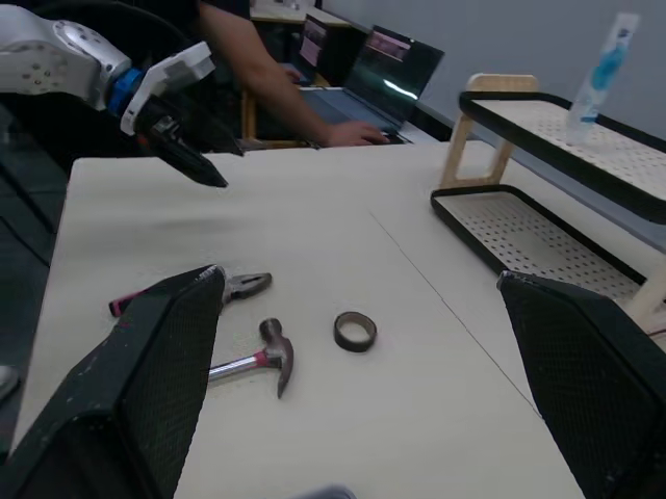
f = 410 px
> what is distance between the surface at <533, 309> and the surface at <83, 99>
17.8 inches
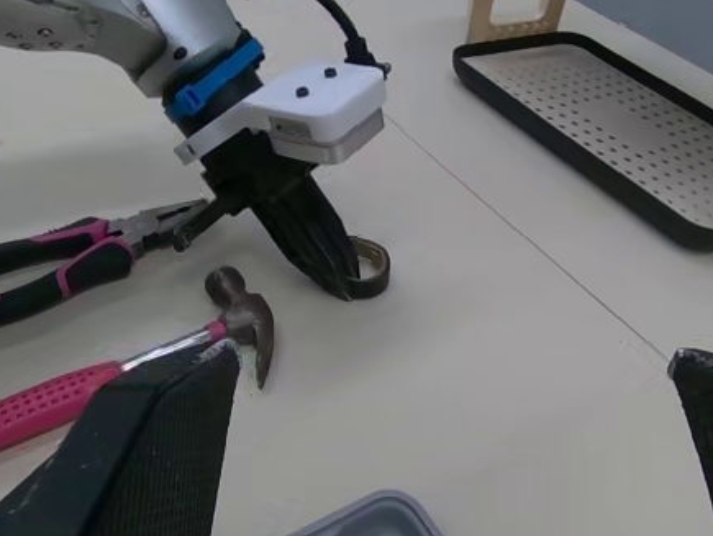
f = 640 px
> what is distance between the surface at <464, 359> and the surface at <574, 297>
3.5 inches
